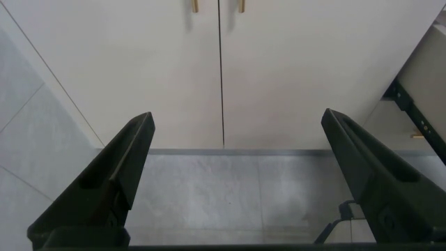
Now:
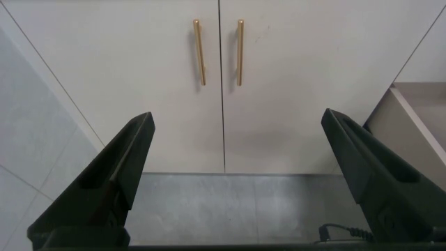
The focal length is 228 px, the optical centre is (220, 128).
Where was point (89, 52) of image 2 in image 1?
out of view
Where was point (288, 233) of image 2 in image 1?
[298, 218]
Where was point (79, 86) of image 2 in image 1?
[39, 20]
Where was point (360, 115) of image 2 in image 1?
[389, 65]
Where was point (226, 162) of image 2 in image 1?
[225, 134]
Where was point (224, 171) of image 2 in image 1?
[223, 146]
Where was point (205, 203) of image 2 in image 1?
[202, 185]
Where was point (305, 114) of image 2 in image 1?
[322, 64]
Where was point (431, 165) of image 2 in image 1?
out of view
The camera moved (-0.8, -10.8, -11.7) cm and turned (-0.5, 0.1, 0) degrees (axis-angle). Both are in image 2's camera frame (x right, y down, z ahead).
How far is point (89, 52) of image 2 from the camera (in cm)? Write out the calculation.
Match in image 1: out of view, so can't triangulate
Estimated depth ≈ 48.0 cm
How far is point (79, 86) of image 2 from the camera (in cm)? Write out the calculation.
Match in image 1: (39, 20)
Lens distortion: small
Without the rotation = (39, 20) rotated by (0.5, -0.1, 0) degrees = (38, 17)
Disparity in y = 17 - 86 = -69 px
Pixels from centre = 17 - 128 = -111 px
Depth = (focal length · move down - pixels from centre · move ahead) / disparity = (228 · (-10.8) - (-111) · (-11.7)) / (-69) = (-2462.4 - 1298.7) / (-69) = -3761.1 / (-69) = 54.5 cm
